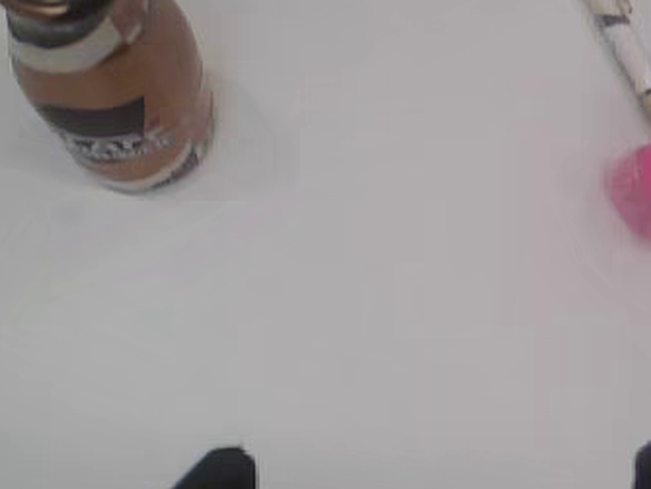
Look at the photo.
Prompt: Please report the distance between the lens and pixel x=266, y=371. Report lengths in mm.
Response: The depth is 375 mm.

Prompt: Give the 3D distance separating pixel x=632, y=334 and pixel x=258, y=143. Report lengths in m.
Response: Straight line: 0.171 m.

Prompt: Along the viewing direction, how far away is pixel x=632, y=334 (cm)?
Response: It's about 37.9 cm away.

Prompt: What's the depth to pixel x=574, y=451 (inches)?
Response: 14.5 in from the camera.

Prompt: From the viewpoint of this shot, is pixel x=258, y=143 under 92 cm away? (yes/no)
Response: yes

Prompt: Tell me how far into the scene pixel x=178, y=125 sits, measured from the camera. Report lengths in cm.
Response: I'd estimate 33.8 cm.

